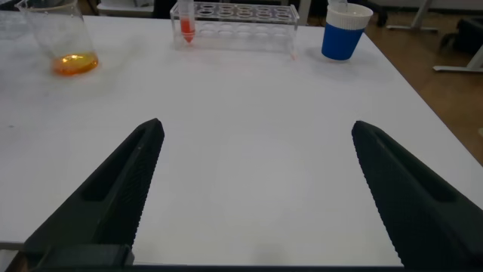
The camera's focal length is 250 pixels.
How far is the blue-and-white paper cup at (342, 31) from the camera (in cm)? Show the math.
Real span ≈ 6.3 cm
Endpoints: (325, 29), (361, 34)
Span in the image = √((361 - 325)² + (34 - 29)²) = 36 px
Depth = focal length · real span / span in the image = 250 · 6.3 / 36 = 43.8 cm
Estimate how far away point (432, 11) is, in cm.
317.5
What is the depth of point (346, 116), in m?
0.359
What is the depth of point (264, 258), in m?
0.215
